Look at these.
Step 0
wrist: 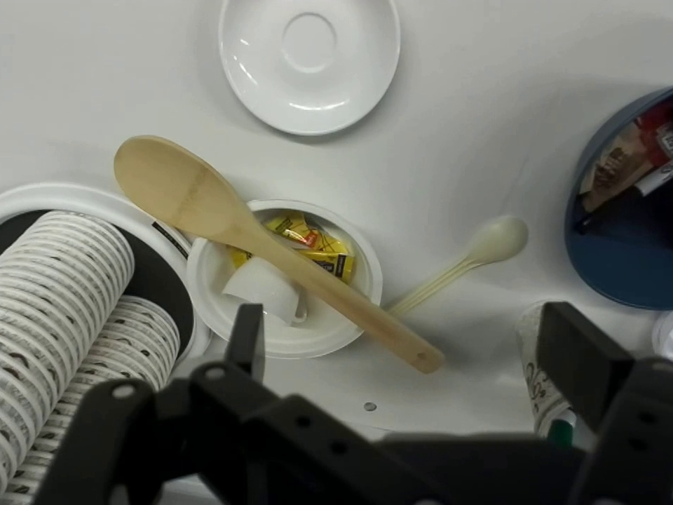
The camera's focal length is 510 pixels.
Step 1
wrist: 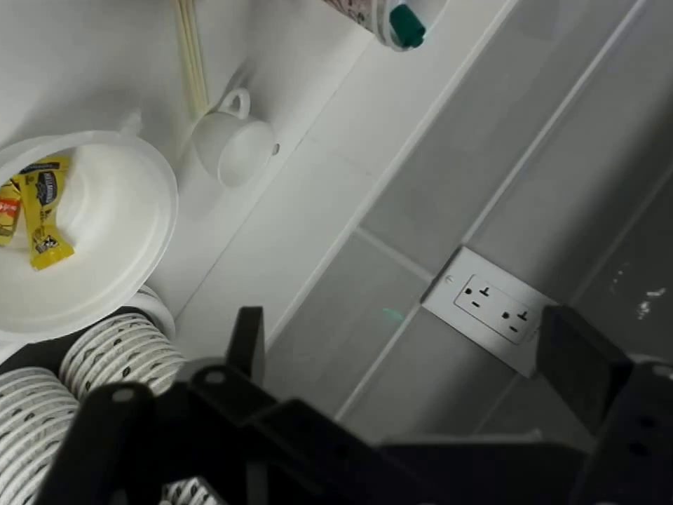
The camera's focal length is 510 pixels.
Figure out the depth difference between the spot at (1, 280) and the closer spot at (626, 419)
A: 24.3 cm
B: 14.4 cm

A

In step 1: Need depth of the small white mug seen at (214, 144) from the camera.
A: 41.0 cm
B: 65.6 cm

A

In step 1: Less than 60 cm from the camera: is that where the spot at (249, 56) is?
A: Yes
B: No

A

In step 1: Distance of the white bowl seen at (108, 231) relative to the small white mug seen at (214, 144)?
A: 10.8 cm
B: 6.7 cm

A

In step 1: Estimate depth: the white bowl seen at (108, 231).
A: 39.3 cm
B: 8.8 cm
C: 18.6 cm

A

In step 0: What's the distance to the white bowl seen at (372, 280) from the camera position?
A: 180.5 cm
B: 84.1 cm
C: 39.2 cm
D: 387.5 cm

C

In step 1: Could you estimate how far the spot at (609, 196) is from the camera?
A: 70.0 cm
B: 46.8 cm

A

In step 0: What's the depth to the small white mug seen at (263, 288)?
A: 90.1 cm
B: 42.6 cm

B

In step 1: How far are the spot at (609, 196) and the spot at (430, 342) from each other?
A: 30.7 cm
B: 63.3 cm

A

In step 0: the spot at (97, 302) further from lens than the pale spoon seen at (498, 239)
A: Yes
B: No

B

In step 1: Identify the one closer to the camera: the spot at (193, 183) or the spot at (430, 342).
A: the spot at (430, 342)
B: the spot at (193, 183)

B

